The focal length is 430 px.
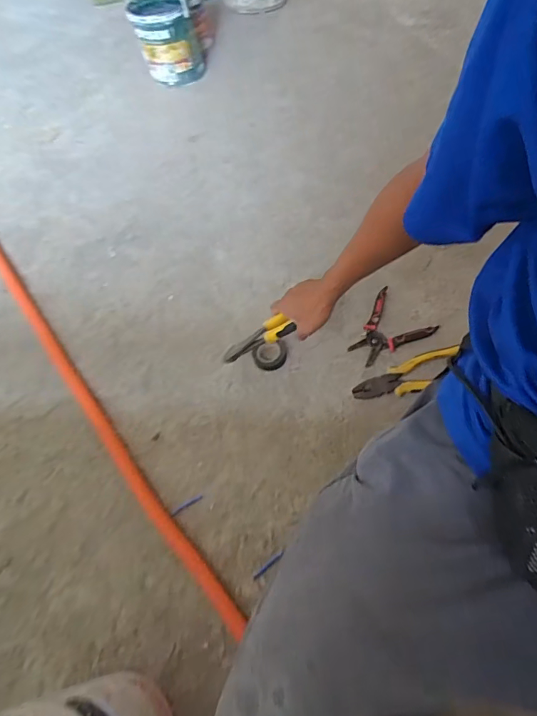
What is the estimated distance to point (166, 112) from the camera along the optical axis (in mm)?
1219

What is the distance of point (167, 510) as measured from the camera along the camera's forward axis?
73.1cm

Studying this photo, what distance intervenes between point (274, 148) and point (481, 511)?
1005 mm

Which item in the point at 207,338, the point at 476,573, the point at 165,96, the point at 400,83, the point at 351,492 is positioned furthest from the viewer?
the point at 165,96

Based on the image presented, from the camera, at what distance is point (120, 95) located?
4.221ft

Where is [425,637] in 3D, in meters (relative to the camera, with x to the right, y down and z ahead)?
(0.132, 0.220, 0.365)

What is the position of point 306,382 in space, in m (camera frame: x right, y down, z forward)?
(0.078, 0.036, 0.784)

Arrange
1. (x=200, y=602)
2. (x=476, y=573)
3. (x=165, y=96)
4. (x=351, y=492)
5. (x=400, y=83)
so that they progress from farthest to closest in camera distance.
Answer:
(x=165, y=96)
(x=400, y=83)
(x=200, y=602)
(x=351, y=492)
(x=476, y=573)

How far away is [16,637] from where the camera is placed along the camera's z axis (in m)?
0.705

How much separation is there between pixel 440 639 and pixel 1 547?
657mm

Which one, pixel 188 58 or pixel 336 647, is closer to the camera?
pixel 336 647

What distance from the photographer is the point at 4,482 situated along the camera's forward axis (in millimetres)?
812

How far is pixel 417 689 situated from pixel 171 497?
1.517 feet

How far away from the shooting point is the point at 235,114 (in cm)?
119.1

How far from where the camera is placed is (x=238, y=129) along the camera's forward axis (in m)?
1.123

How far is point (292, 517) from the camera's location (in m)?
0.688

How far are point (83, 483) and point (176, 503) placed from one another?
160mm

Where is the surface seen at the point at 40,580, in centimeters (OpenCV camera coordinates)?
(-30.8, 30.2, 73.2)

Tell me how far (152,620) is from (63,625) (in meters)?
0.120

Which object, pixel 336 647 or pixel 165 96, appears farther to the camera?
pixel 165 96

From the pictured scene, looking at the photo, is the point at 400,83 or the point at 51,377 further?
the point at 400,83

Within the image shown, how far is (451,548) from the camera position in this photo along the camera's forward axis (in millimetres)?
370

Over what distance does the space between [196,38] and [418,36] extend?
28.87 inches
